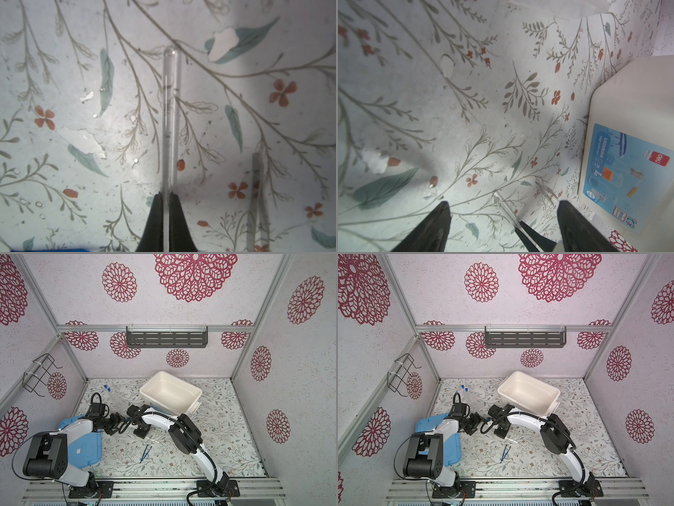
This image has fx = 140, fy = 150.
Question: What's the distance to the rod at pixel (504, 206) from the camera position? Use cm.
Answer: That's 17.3 cm.

